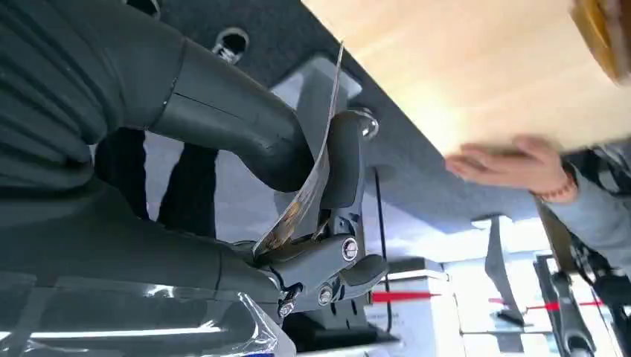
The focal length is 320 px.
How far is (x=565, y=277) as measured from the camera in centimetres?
159.3

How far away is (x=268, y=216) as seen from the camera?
3203 millimetres

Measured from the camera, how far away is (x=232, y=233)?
3.76m

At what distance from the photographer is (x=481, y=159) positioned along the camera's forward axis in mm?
459

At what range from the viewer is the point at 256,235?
3842 mm

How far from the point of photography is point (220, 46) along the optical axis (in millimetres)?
1251

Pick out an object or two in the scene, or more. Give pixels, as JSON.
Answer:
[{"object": "card", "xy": [315, 183]}]

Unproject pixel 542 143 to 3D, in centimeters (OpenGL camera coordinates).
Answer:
(30.8, 5.2, -43.5)

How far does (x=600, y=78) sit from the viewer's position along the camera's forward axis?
33.6cm

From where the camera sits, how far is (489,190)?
2.85m
